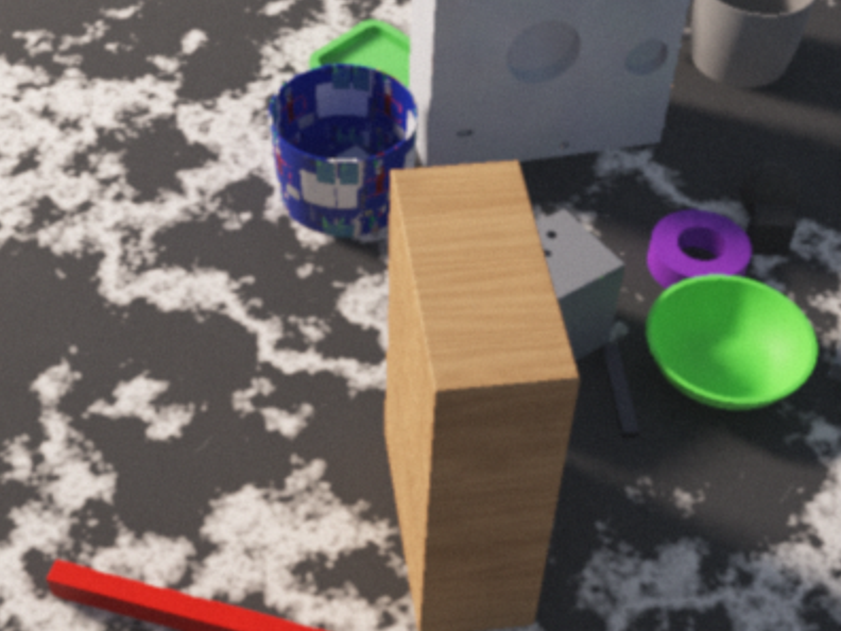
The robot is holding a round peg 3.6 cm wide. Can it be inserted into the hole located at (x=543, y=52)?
yes

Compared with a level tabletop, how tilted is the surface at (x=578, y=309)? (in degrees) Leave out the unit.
90

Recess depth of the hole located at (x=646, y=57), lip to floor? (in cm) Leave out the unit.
1.1

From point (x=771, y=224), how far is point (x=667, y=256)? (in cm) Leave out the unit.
7.4

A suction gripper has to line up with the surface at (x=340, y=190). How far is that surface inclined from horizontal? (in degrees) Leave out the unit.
87

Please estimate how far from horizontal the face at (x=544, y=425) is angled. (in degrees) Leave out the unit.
90

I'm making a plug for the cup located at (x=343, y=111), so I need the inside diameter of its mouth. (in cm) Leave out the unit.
9.6

